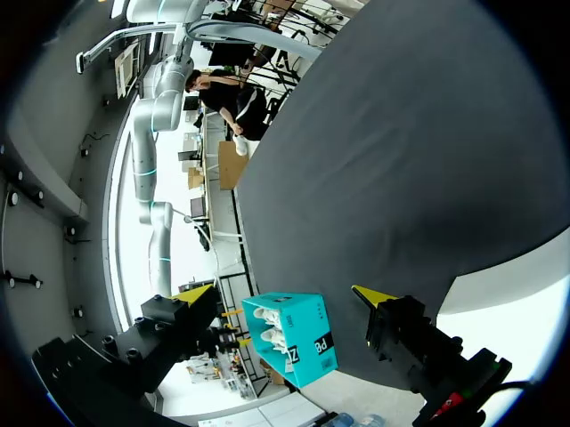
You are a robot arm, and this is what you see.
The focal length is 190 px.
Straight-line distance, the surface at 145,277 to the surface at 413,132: 361.2 cm.
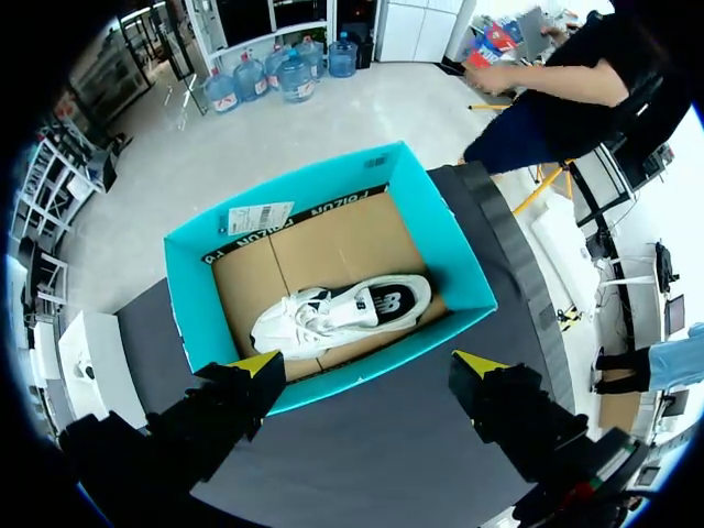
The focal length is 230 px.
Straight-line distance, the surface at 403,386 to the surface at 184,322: 37.2 cm.
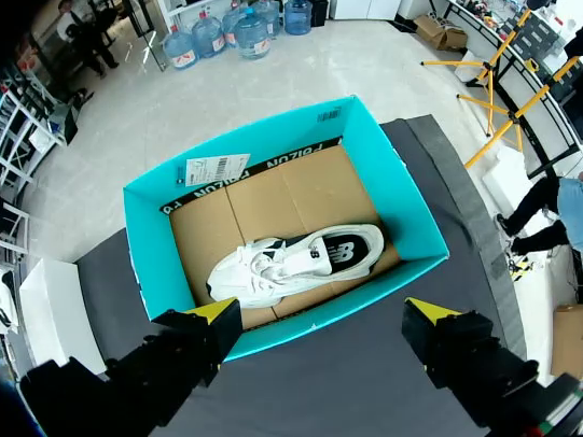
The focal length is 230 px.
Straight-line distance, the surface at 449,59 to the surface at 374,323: 286.4 cm.
